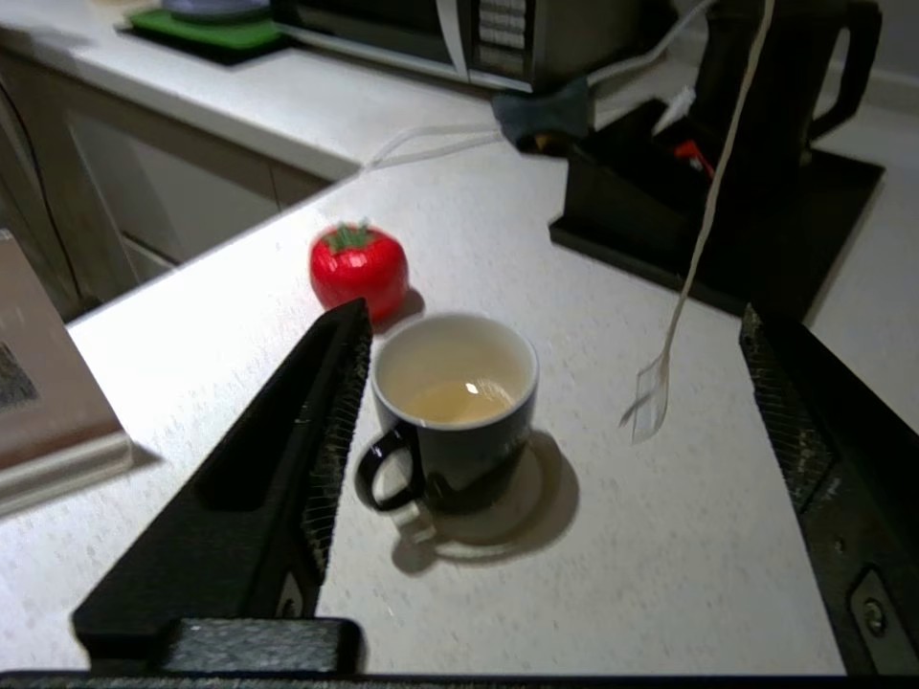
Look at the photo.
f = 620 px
I need the actual distance from the cup at (456, 365) to the black kettle at (779, 127), not the on-screen one.
45cm
Looking at this photo, what's the depth of the cup at (456, 365)?
37cm
So how long's the cup at (456, 365)?
12cm
